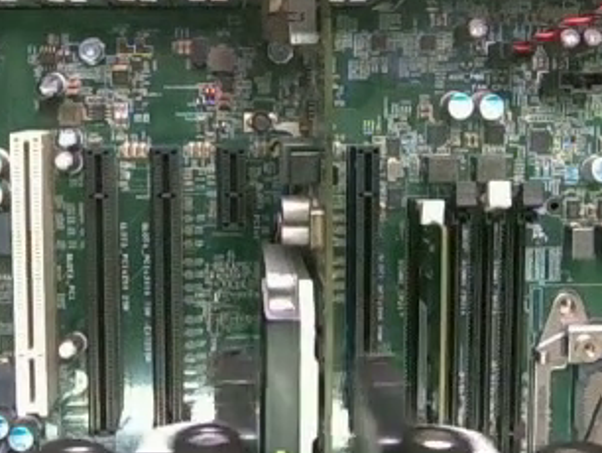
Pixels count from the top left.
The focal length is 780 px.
what is distance of the green motherboard located at (577, 117) to the camera
A rough figure will do. Approx. 25 centimeters
what is distance of pixel (75, 320) to the camera
A rough figure will do. Approx. 25 centimeters
what is distance of the gpu located at (286, 412) to the camera
A rough figure will do. Approx. 19 centimeters
what is distance of pixel (191, 286) to the camera
A rough figure will do. Approx. 25 centimeters
what is distance of pixel (351, 20) to the camera
A rough figure will do. Approx. 24 centimeters
what is distance of pixel (364, 150) to the camera
A rough figure will do. Approx. 24 centimeters
From the camera, how far is pixel (67, 129)? A rough figure will do. Approx. 24 centimeters
How far is pixel (16, 20) from where the picture was taken? A rough figure will do. Approx. 23 centimeters
